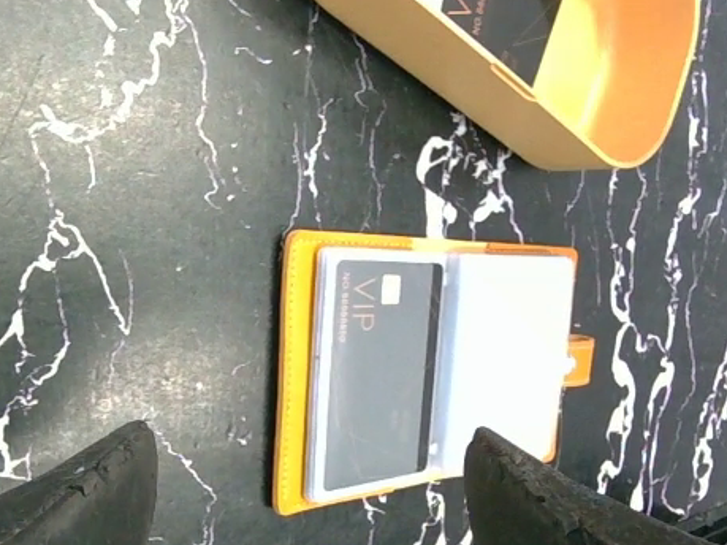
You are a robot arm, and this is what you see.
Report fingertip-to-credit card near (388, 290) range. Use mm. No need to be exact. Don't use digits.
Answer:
one hundred twenty millimetres
